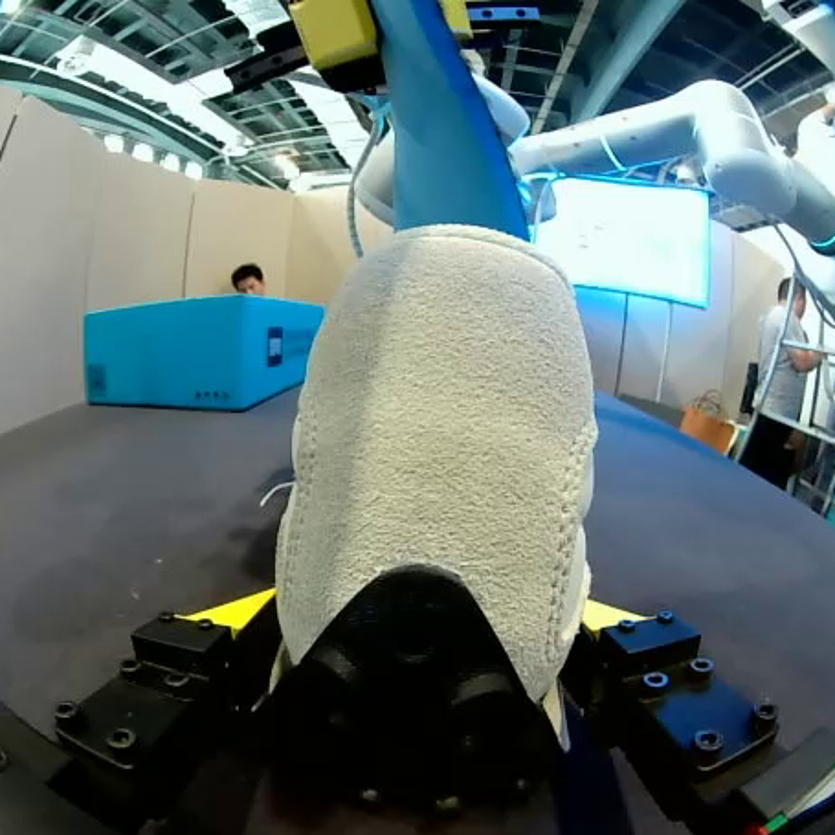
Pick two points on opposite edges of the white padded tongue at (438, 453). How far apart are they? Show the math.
True size ≈ 6.8 cm
Opposite edges: (296, 432), (592, 477)
Size in pixels = sqrt((592 - 296)^2 + (477 - 432)^2) = 299 px
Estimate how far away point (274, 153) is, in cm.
415.7
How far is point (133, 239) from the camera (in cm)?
146.0
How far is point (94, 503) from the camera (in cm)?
18.9
